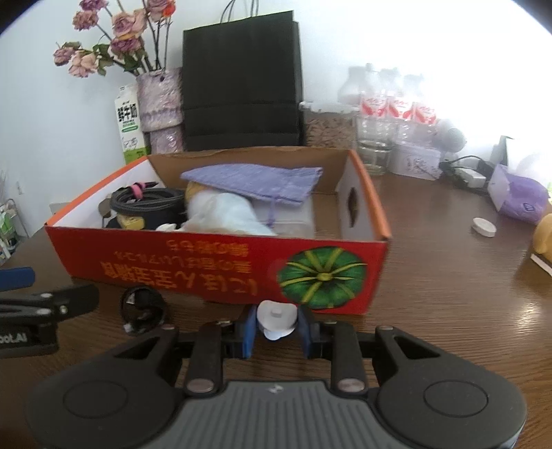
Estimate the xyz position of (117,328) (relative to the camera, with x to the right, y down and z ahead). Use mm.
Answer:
(-136, 67, 181)

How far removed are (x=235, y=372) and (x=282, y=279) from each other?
0.07m

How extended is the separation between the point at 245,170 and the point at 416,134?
41.6 centimetres

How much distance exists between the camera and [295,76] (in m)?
0.40

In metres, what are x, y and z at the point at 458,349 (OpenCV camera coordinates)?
(0.141, 0.078, 0.151)

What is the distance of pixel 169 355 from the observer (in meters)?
0.07

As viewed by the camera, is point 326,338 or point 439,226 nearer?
point 326,338

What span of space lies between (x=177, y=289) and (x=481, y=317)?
0.27 m

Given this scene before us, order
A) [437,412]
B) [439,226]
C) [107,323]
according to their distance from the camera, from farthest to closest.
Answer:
[439,226] > [107,323] > [437,412]

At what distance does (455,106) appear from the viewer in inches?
17.31

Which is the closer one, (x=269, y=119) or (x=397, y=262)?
(x=397, y=262)

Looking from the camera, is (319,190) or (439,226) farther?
(319,190)

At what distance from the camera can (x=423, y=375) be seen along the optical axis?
54 mm

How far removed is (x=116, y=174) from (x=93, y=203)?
0.07m

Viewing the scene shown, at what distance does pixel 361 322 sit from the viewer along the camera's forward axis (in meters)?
0.18

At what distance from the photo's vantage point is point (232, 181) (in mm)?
264

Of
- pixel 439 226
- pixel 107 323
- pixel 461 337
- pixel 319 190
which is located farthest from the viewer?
pixel 319 190

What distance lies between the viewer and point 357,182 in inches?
10.20

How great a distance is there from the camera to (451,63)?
1.236 feet

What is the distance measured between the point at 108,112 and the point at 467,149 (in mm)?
1061

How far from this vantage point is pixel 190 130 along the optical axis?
0.51 meters

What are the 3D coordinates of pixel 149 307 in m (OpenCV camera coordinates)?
(-0.103, 0.047, 0.187)

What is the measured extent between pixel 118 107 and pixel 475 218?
80.9 centimetres
